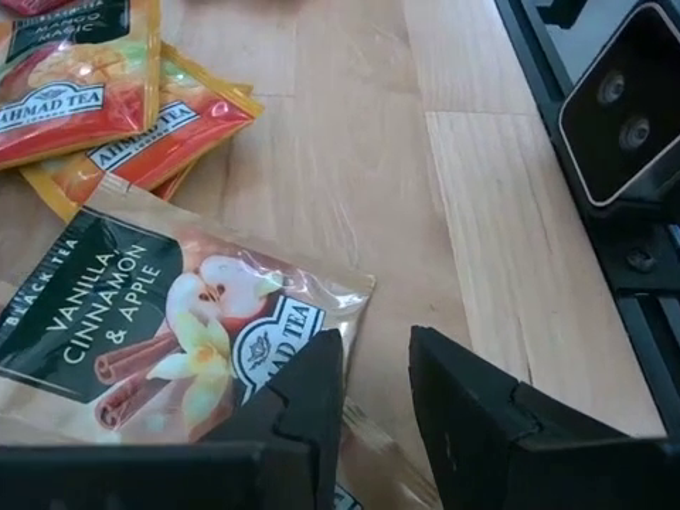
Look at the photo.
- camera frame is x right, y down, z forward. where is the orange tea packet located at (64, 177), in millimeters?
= (-65, -20, 111)
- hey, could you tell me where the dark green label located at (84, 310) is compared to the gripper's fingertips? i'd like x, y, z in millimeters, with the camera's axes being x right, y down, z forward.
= (-60, -9, -17)
